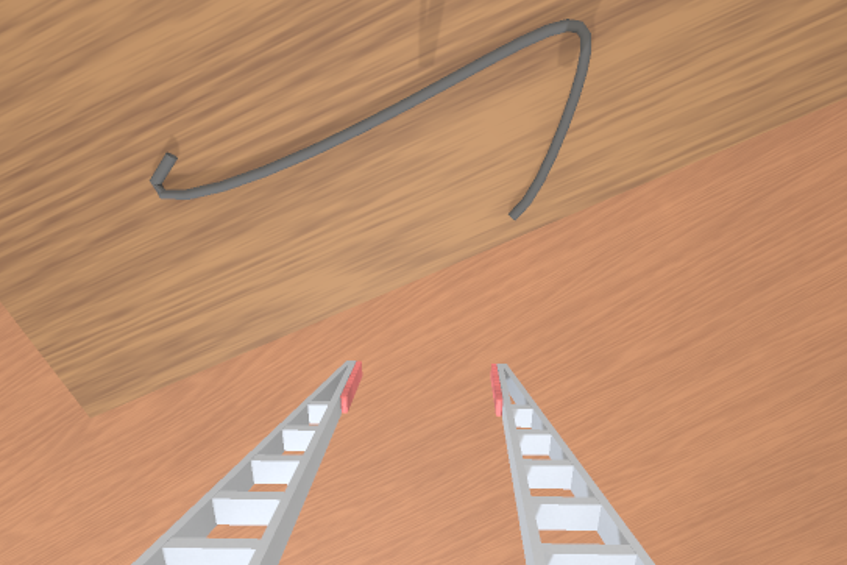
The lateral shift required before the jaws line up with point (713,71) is 136 mm right.
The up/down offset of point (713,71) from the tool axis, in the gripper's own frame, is 119 mm up.
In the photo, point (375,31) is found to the left of the gripper.
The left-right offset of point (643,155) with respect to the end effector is 107 mm right.
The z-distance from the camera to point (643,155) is 207 mm.
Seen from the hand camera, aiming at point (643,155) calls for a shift up.
